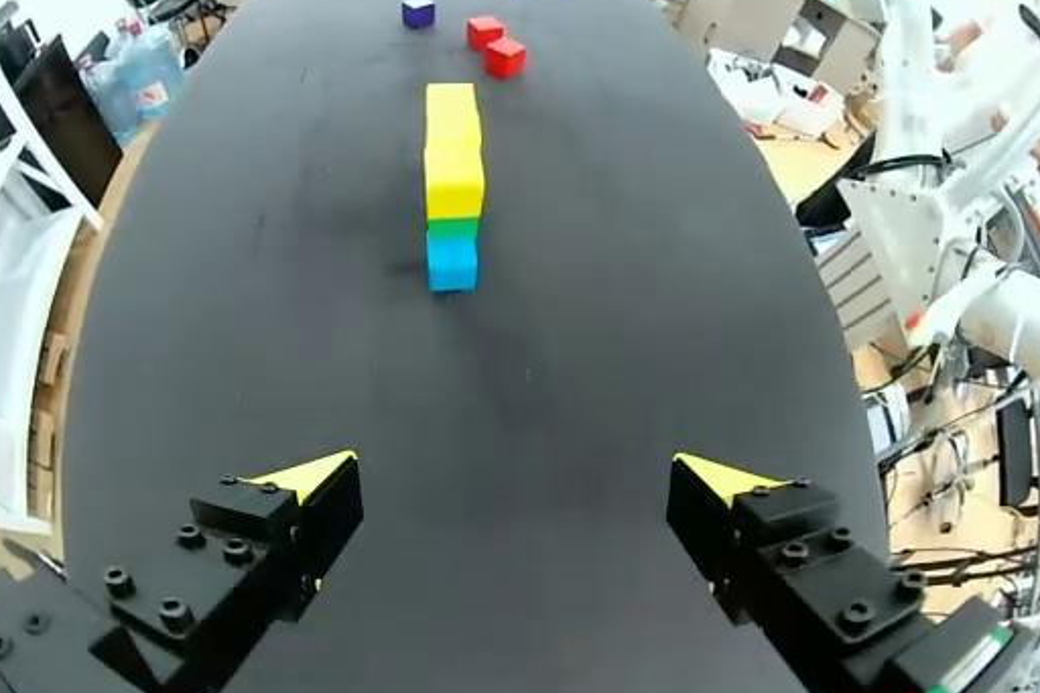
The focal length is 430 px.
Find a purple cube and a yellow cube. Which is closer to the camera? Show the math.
Purple cube: at (419, 9), depth ≈ 41.3 cm
Yellow cube: at (456, 171), depth ≈ 21.9 cm
Depths: 21.9 < 41.3
Closer to the camera: yellow cube
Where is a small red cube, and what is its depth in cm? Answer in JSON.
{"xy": [504, 55], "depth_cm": 37.7}
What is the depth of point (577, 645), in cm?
19.4
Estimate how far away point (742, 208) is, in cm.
36.4
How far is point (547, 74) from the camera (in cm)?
41.3
